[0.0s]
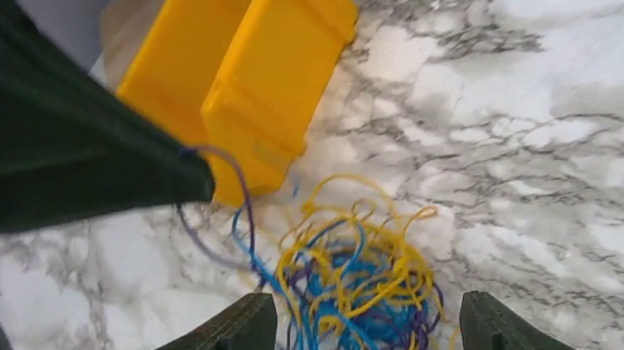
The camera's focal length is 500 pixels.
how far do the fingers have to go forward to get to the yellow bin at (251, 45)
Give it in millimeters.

approximately 189 millimeters

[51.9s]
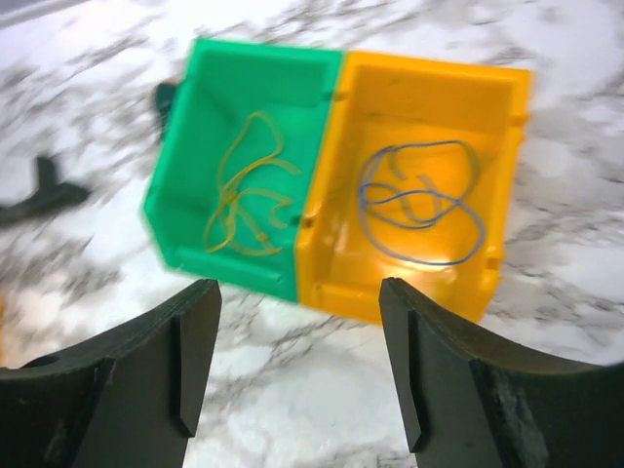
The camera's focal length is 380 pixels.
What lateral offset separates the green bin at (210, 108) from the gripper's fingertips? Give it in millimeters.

80 millimeters to the left

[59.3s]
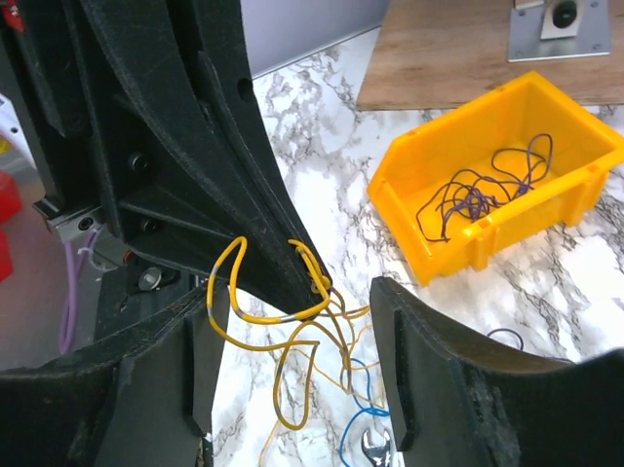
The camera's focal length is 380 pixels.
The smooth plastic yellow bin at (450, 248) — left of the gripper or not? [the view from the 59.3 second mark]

nope

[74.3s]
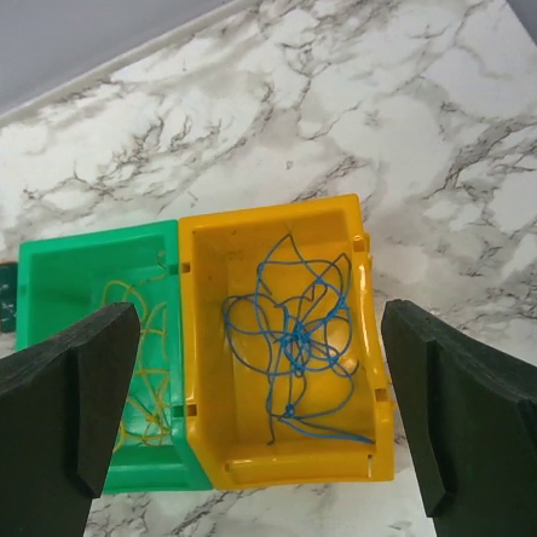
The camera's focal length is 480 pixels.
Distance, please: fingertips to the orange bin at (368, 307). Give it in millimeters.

approximately 147 millimeters

